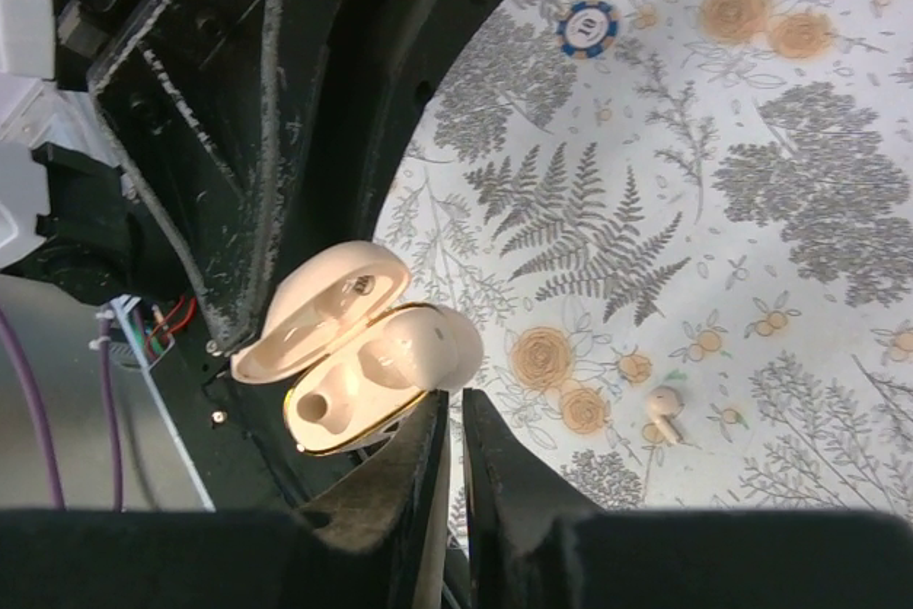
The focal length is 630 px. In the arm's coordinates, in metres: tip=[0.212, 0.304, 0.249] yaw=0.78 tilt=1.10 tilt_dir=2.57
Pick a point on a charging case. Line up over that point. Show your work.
Charging case: at (347, 404)
Where the gripper would land: (627, 421)
Error right in the image ≈ -0.029 m
Error up in the image ≈ -0.001 m
Image right, in the arm's axes = (cos(yaw), sin(yaw)) = (cos(0.78), sin(0.78)) = (0.711, 0.703)
Image up, in the arm's axes = (-sin(yaw), cos(yaw)) = (-0.703, 0.711)
Move = error right × image right + error up × image up = -0.029 × (0.711, 0.703) + (-0.001) × (-0.703, 0.711) = (-0.020, -0.021) m
New position = tip + move = (0.212, 0.304) + (-0.020, -0.021) = (0.192, 0.283) m
Distance to move = √((-0.020)² + (-0.021)²) = 0.029 m
Lined up to begin with (within 0.02 m)? 0.029 ≥ 0.02, so no
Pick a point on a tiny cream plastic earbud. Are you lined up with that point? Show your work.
Tiny cream plastic earbud: at (664, 404)
Where the gripper would land: (627, 421)
Error right in the image ≈ 0.023 m
Error up in the image ≈ 0.009 m
Image right, in the arm's axes = (cos(yaw), sin(yaw)) = (cos(0.78), sin(0.78)) = (0.711, 0.703)
Image up, in the arm's axes = (-sin(yaw), cos(yaw)) = (-0.703, 0.711)
Move = error right × image right + error up × image up = 0.023 × (0.711, 0.703) + 0.009 × (-0.703, 0.711) = (0.010, 0.023) m
New position = tip + move = (0.212, 0.304) + (0.010, 0.023) = (0.222, 0.327) m
Distance to move = √(0.010² + 0.023²) = 0.025 m
Lined up (within 0.02 m)? 0.025 ≥ 0.02, so no
